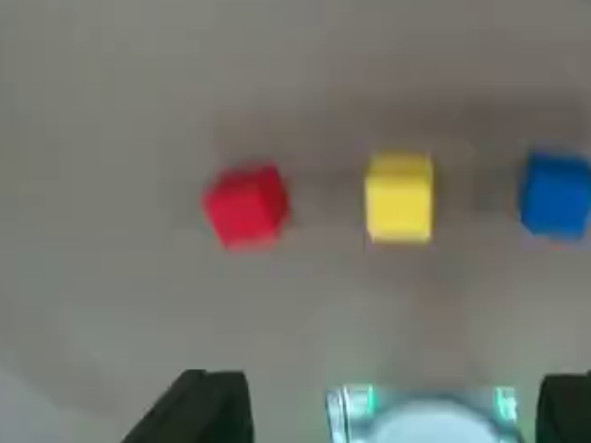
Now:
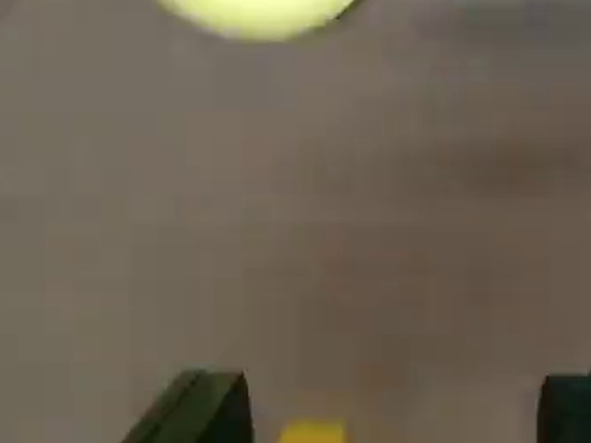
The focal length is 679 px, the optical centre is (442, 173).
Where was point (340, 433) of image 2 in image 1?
[431, 171]
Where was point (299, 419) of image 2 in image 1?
[388, 159]
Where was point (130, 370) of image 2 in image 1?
[215, 103]
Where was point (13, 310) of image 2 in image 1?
[91, 33]
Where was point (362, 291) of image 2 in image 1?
[469, 15]
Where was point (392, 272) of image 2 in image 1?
out of view
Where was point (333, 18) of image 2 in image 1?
out of view
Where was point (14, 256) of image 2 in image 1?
out of view
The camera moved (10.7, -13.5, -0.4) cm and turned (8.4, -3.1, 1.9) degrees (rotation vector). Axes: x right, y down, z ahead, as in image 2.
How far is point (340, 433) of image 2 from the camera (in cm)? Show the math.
In image 1: (431, 171)
Lens distortion: small
With the camera's turn undone = (431, 171) rotated by (-8.4, 3.1, -1.9) degrees = (469, 271)
Parallax in y = 271 - 433 = -162 px
Pixels from centre = 271 - 173 = 98 px
Depth = (focal length * move down - pixels from centre * move ahead) / parallax = (679 * (-13.5) - 98 * (-0.4)) / (-162) = (-9166.5 - (-39.2)) / (-162) = -9127.3 / (-162) = 56.3 cm
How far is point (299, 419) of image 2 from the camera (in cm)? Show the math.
In image 1: (388, 159)
Lens distortion: small
With the camera's turn undone = (388, 159) rotated by (-8.4, 3.1, -1.9) degrees = (426, 260)
Parallax in y = 260 - 419 = -159 px
Pixels from centre = 260 - 173 = 87 px
Depth = (focal length * move down - pixels from centre * move ahead) / parallax = (679 * (-13.5) - 87 * (-0.4)) / (-159) = (-9166.5 - (-34.8)) / (-159) = -9131.7 / (-159) = 57.4 cm
